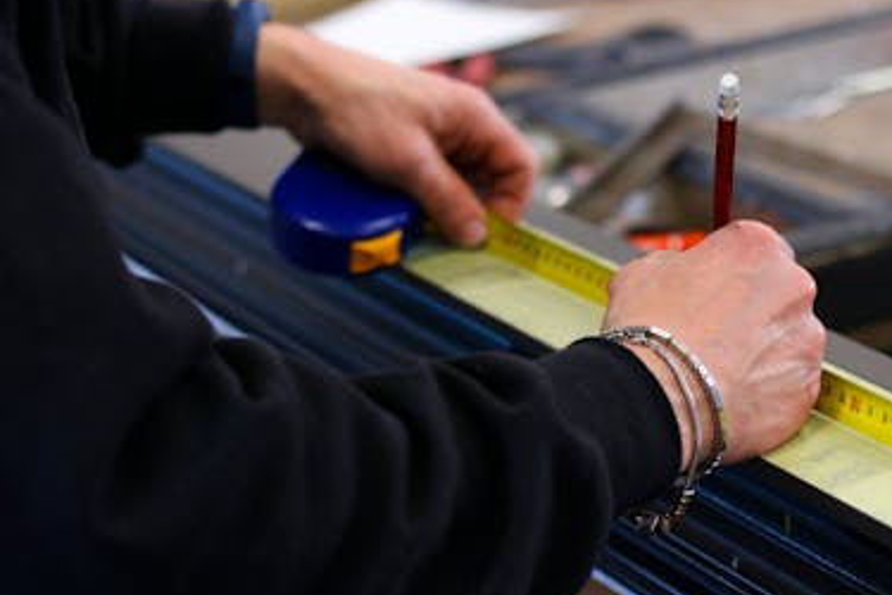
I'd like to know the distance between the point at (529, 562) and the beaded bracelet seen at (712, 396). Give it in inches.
approx. 5.1 inches
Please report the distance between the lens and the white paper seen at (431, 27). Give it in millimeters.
approx. 2288 millimeters
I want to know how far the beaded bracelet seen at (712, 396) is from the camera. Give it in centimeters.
approx. 129.5 centimeters
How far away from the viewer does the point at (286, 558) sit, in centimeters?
approx. 117.4 centimeters
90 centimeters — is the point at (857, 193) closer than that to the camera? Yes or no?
no
